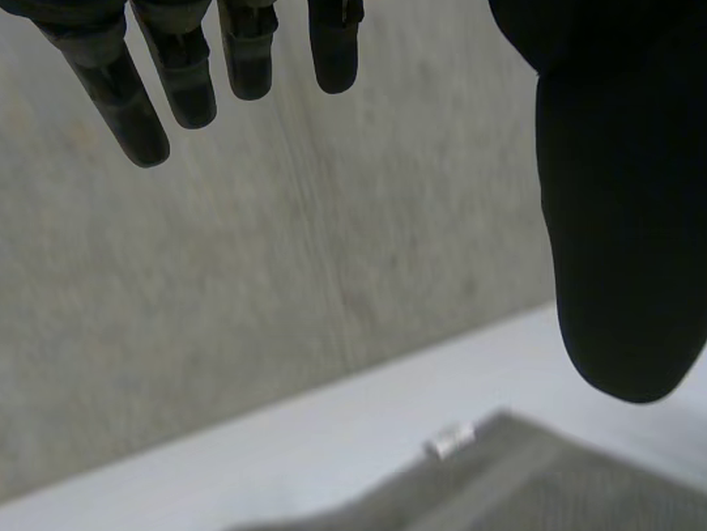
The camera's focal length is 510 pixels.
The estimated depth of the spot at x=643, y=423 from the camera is 21.0 inches.
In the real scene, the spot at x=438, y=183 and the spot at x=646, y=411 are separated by 15.7 inches, point to point.
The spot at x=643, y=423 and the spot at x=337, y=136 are 19.8 inches apart.
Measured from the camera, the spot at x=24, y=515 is 23.5 inches away.
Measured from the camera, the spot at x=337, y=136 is 27.7 inches away.
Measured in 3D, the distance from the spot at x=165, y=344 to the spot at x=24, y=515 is 10.1 inches.
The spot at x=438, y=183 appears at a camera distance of 29.8 inches.
